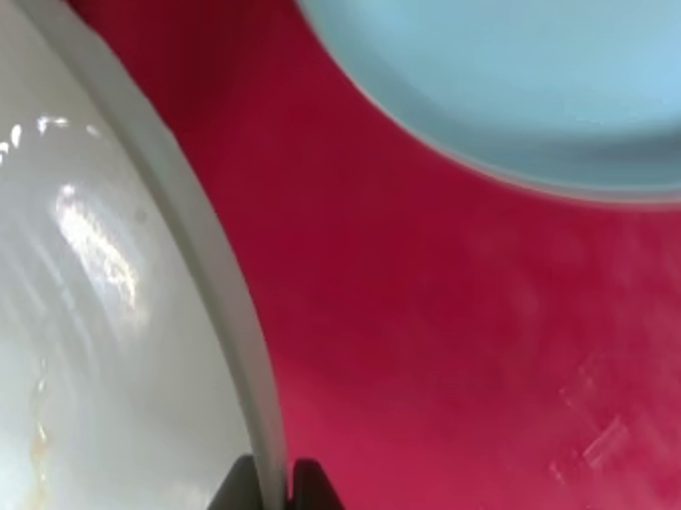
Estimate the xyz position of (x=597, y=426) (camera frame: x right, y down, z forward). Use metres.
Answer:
(0.073, 0.049, 0.194)

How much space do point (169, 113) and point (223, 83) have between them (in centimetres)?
2.2

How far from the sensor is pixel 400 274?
20.2 cm

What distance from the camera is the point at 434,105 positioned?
18.9 centimetres

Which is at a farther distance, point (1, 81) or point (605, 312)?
point (605, 312)

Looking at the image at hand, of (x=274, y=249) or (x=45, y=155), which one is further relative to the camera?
(x=274, y=249)

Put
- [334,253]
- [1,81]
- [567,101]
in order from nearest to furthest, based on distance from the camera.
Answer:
[1,81]
[567,101]
[334,253]

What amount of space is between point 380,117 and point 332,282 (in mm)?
53

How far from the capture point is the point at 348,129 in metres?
0.202

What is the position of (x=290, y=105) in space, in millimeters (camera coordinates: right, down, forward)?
(-16, -48, 206)

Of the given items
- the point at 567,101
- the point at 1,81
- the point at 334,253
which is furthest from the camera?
the point at 334,253

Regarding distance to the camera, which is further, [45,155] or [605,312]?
[605,312]

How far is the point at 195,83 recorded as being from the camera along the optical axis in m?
0.210

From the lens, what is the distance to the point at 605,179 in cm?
18.0

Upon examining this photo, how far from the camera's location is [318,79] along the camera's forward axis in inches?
8.01

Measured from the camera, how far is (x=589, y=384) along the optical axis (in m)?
0.193

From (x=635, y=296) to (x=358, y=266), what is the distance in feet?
0.255

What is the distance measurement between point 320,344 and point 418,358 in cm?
3.1

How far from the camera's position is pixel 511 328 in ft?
0.644

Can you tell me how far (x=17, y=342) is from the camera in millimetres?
118

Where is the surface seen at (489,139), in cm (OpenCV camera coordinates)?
(4.1, -3.2, 18.7)

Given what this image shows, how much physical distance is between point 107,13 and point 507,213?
0.492ft

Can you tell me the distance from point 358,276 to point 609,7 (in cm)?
10.1
